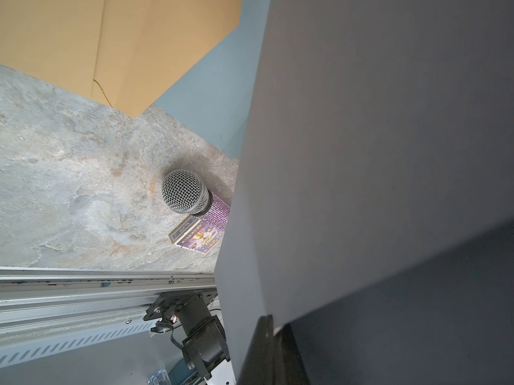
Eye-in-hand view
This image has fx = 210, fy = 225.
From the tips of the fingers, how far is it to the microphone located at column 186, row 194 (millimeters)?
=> 194
